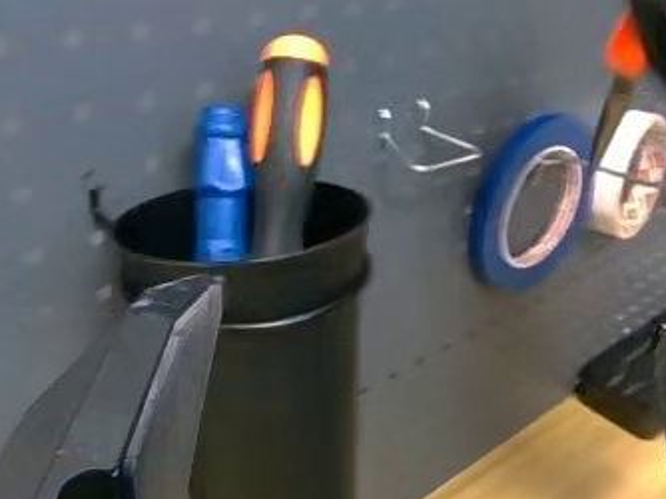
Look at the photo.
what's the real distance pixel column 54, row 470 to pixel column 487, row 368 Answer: Somewhere around 45.8 centimetres.
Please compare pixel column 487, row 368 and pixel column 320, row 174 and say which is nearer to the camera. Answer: The nearer one is pixel column 320, row 174.
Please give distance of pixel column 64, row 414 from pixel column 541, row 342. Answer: Around 49.8 centimetres, point to point.
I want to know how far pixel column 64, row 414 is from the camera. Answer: That's 8.6 centimetres.
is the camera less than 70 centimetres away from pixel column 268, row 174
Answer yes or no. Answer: yes
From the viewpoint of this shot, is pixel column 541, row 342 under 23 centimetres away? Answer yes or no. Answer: no
